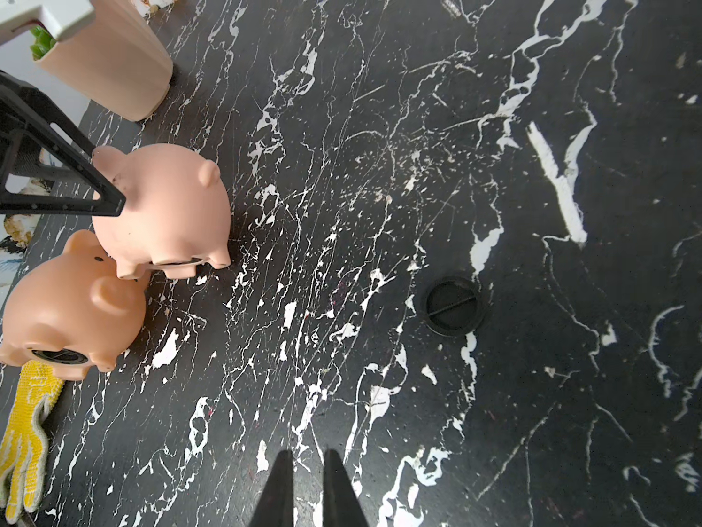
How far to the side of the end effector does the loose plug at (x=450, y=306) lie in cm? Round it. From here, 9cm right.
How far in front of the tool tip does the loose plug at (x=450, y=306) sit along the gripper's axis, ignoring sideways offset in cm? Round it. About 11cm, forward only.
